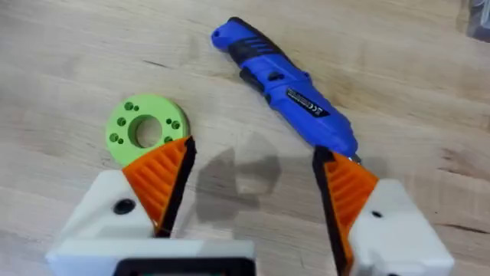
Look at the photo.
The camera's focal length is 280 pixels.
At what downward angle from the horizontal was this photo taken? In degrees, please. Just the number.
82
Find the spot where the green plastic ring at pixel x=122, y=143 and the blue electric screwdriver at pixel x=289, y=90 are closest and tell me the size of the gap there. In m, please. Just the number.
0.075
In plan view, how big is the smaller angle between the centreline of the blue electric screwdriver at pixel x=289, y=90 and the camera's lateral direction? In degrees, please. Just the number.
45
